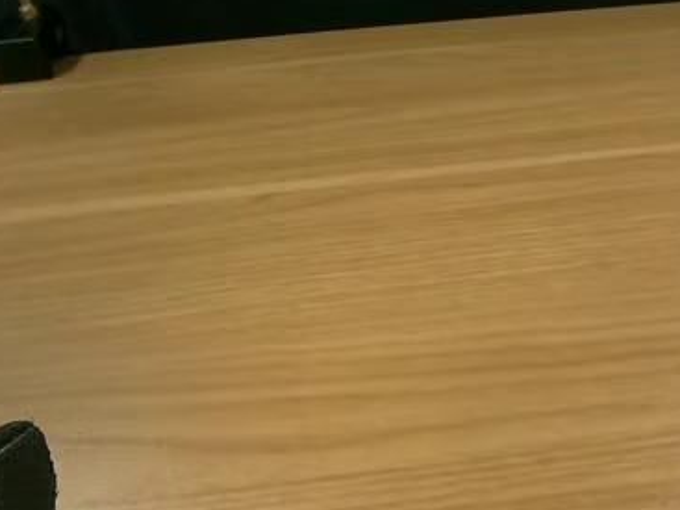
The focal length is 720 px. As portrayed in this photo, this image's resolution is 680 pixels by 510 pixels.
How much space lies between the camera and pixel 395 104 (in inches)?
19.28

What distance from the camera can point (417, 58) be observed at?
546mm

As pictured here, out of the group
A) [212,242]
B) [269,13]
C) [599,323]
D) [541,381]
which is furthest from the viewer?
[269,13]

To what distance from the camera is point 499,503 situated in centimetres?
25.2

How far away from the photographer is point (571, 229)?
0.37 metres

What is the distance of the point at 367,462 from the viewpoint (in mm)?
271

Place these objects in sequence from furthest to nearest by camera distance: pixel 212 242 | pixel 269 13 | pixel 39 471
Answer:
pixel 269 13 → pixel 212 242 → pixel 39 471

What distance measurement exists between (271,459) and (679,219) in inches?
9.46

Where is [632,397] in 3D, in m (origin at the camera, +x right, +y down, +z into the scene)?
(0.116, 0.056, 0.281)

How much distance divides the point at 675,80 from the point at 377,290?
29.5 centimetres

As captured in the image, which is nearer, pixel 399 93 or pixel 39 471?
pixel 39 471

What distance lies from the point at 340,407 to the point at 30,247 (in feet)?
0.68

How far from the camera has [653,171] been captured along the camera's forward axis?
0.40m

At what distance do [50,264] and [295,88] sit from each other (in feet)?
0.73

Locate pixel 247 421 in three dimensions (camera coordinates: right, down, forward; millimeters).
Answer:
(-36, 65, 292)

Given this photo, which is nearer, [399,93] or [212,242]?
[212,242]

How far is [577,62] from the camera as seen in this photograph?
521mm

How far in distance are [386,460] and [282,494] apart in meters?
0.04

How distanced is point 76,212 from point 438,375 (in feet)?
0.78

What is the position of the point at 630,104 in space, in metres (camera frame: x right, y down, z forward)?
(0.195, -0.100, 0.463)

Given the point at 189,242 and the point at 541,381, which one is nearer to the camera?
the point at 541,381

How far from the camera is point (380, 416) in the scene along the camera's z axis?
0.29 meters

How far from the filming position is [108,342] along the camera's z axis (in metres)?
0.34
